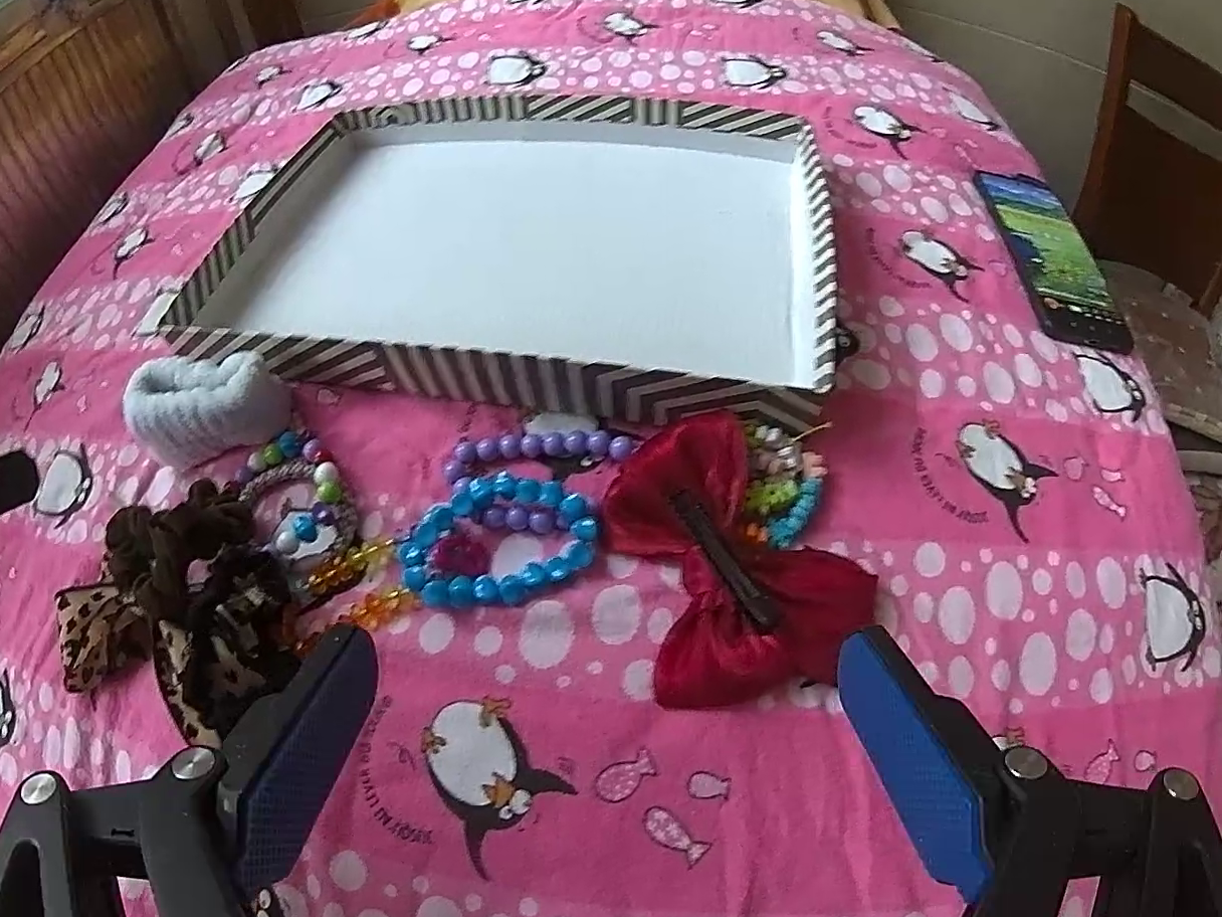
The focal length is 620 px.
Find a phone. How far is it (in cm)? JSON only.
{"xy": [1064, 280], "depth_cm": 29.4}
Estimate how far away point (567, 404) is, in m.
0.255
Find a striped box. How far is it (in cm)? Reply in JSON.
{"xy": [623, 393], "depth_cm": 24.0}
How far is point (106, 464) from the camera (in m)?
0.267
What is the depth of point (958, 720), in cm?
7.8
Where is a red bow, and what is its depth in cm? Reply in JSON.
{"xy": [769, 615], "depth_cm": 19.2}
